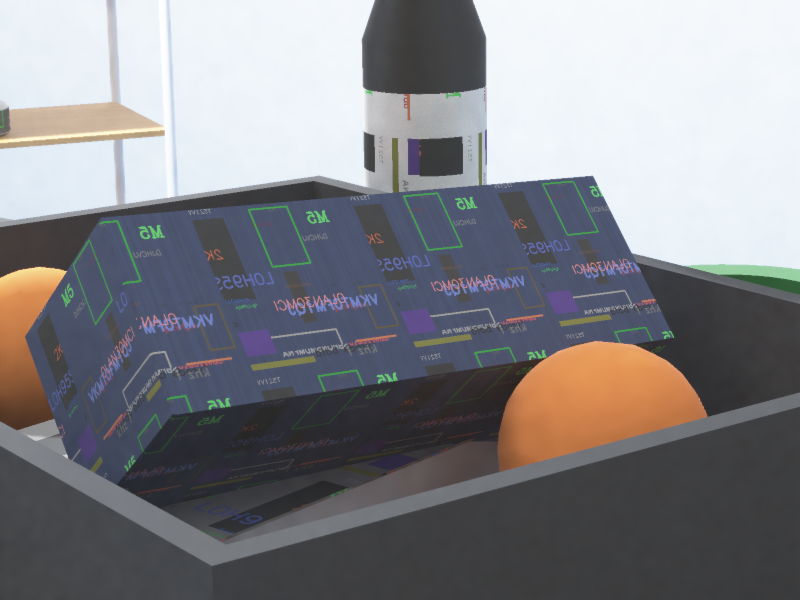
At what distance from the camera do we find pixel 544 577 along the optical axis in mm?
531

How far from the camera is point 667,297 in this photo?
752 mm

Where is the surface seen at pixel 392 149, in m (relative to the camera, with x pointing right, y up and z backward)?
(-0.004, 0.071, -0.941)

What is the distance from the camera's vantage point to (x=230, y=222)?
0.63m

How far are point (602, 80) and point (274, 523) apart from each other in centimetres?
337.9

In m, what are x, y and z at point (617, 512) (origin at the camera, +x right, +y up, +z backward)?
(0.060, -0.058, -0.543)

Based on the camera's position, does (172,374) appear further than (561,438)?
No

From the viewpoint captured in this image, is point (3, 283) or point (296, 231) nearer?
point (296, 231)

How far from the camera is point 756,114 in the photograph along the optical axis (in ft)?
12.61

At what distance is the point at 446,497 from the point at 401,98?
44.8 cm

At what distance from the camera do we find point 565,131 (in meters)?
4.00

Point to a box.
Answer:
(324, 328)

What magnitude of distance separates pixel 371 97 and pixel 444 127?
3.9 cm

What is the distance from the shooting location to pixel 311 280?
634 millimetres

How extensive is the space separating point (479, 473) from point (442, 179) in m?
0.25

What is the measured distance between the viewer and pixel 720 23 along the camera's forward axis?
383.0 centimetres

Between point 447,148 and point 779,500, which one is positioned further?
point 447,148

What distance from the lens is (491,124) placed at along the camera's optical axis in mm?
4061
